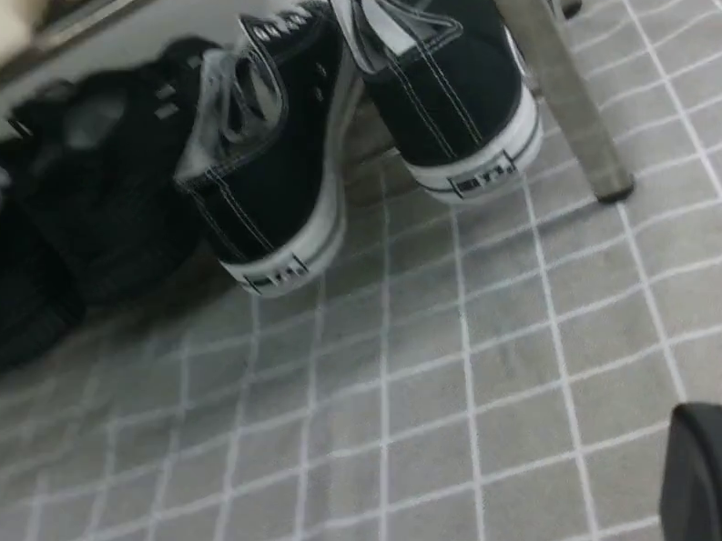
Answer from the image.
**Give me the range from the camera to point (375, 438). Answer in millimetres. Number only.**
418

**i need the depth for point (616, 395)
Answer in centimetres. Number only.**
36.1

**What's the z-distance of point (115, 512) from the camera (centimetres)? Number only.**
48.4

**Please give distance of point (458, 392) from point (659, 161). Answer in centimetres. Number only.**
16.7

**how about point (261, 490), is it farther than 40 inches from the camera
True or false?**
False

